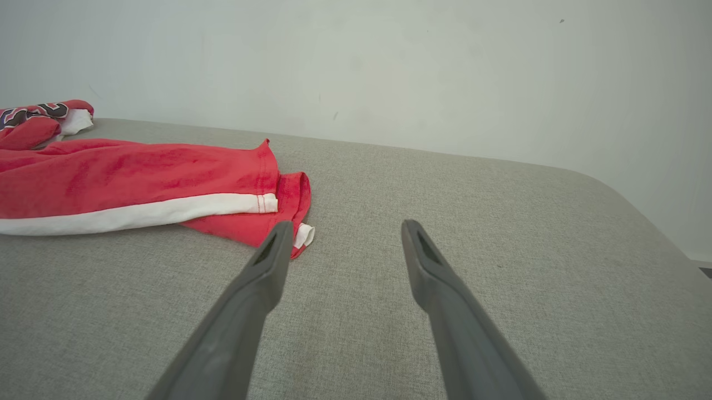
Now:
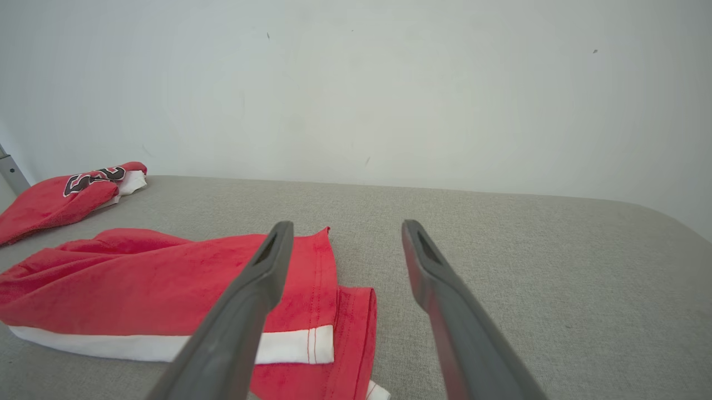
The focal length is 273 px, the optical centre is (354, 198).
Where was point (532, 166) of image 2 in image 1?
[491, 132]
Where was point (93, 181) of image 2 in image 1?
[31, 117]
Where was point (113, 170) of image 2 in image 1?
[54, 106]
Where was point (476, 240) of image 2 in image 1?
[429, 192]
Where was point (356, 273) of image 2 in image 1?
[311, 215]
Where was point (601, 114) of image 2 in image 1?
[559, 86]
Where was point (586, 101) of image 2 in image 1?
[548, 72]
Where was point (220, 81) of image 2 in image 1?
[176, 17]
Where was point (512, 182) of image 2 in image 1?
[472, 147]
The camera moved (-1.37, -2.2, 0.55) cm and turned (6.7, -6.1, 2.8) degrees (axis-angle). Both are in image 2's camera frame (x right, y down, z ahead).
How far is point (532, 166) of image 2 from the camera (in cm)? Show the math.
In image 1: (491, 132)
Lens distortion: small
Corrected for the turn = (491, 132) rotated by (-6.7, 6.1, -2.8) degrees = (523, 155)
Parallax in y = 155 - 166 = -11 px
Pixels from centre = 155 - 198 = -43 px
Depth = (focal length * move down - pixels from centre * move ahead) / parallax = (273 * (-2.2) - (-43) * 0.55) / (-11) = (-600.6 - (-23.65)) / (-11) = -576.95 / (-11) = 52.5 cm
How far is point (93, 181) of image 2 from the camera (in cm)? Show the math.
In image 1: (31, 117)
Lens distortion: too large to triangulate
Depth ~ 40.1 cm
